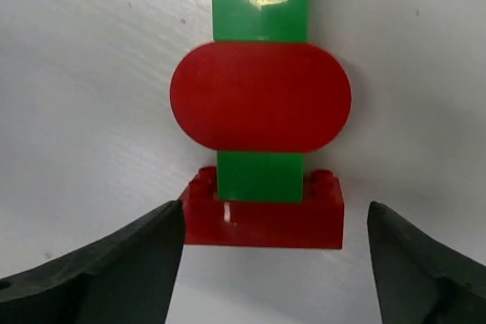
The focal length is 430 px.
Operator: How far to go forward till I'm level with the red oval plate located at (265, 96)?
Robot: It's 3 centimetres.
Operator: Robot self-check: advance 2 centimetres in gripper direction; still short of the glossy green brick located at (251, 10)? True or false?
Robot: True.
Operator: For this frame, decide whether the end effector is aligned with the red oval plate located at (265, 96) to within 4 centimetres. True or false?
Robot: True.
